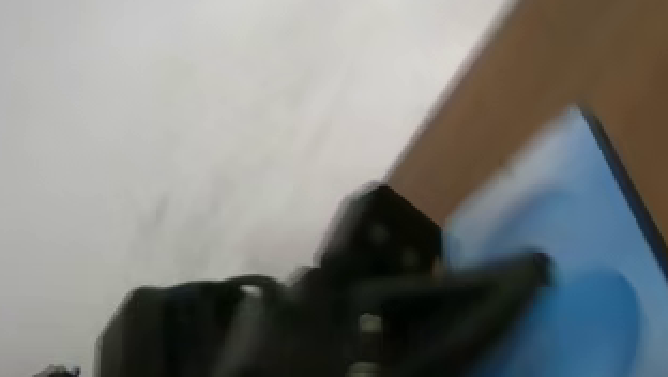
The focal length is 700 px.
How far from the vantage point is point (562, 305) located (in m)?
0.189

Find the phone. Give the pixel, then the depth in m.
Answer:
(604,352), 0.165 m

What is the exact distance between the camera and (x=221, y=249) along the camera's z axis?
628 millimetres

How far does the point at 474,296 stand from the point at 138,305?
0.562 feet

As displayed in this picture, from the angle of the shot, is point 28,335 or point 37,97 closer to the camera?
point 37,97

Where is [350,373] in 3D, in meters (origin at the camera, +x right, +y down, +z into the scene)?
(0.006, 0.056, 0.216)

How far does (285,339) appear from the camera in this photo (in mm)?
233

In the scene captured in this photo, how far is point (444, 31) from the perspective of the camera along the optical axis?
0.532 meters

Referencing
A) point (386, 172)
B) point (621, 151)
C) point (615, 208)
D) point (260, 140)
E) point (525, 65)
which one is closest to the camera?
point (615, 208)

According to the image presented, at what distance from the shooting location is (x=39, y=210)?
21.45 inches

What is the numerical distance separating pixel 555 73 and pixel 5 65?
0.361m

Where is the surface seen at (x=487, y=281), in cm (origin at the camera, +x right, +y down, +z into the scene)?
(4.6, 2.8, 20.4)

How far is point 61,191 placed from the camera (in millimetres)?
538

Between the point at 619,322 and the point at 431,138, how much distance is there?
0.423 m

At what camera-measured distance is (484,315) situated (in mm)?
197

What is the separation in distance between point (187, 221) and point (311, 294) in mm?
365

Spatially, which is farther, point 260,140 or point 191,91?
point 260,140

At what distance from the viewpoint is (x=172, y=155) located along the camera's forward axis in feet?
1.778
